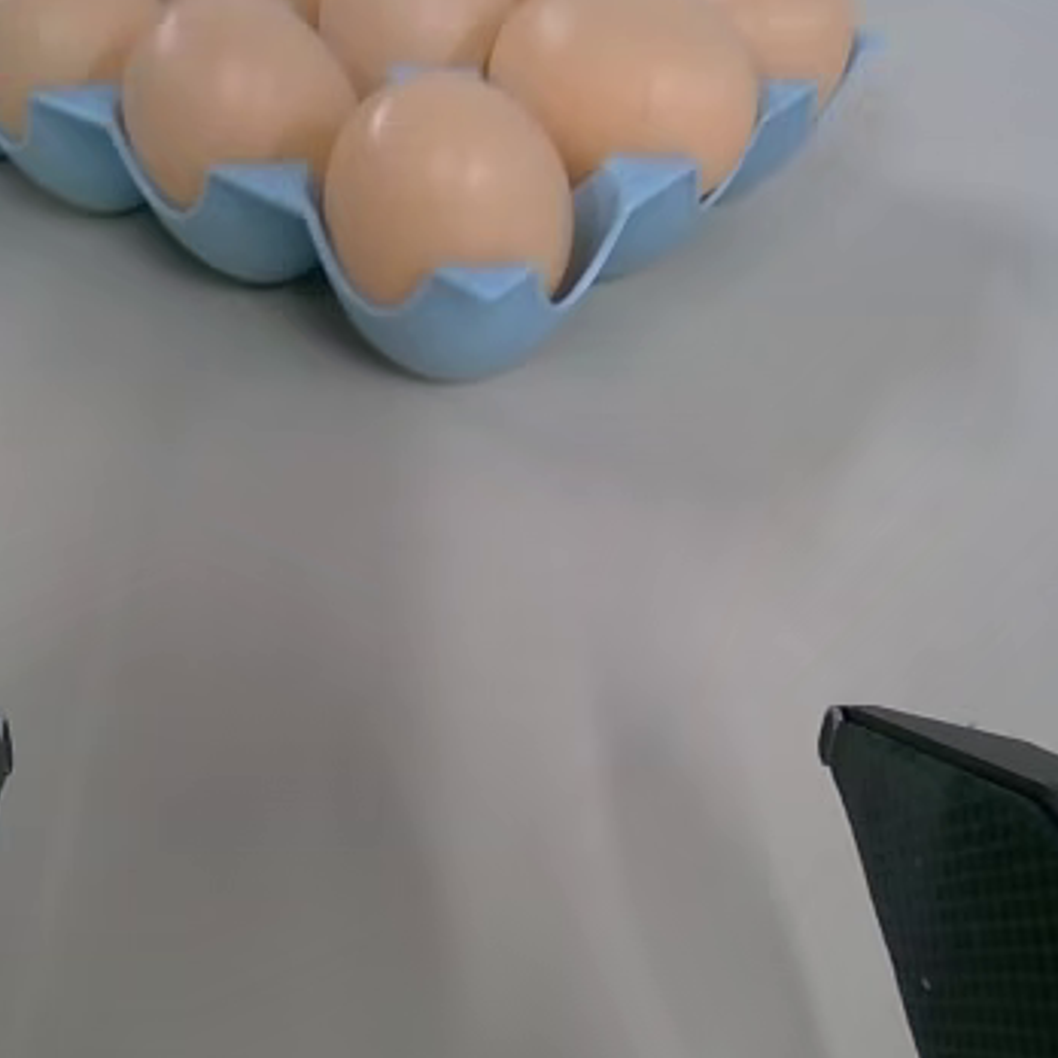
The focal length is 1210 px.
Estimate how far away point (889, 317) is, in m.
0.230
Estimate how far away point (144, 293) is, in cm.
24.0
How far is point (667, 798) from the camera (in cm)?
14.8
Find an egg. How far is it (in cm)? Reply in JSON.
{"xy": [235, 80], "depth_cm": 20.4}
